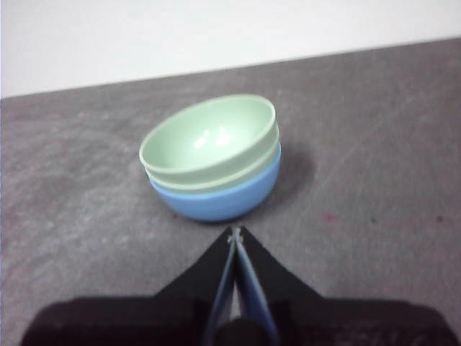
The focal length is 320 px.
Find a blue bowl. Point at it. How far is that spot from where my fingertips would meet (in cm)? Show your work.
Where the fingertips would meet: pixel (235, 234), depth ≈ 13.4 cm
Blue bowl: pixel (227, 203), depth ≈ 28.5 cm
Ahead = object depth - fingertip depth = 28.5 - 13.4 = 15.1 cm
Right of the fingertips ≈ -0.7 cm
Down from the fingertips ≈ 0.2 cm
Total distance = √(ahead² + right² + down²) = √(15.1² + (-0.7)² + 0.2²) = 15.1 cm
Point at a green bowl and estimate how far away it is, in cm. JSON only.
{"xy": [217, 137], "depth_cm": 39.8}
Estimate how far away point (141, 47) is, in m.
0.773
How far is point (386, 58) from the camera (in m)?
0.608
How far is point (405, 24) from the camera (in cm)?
64.3
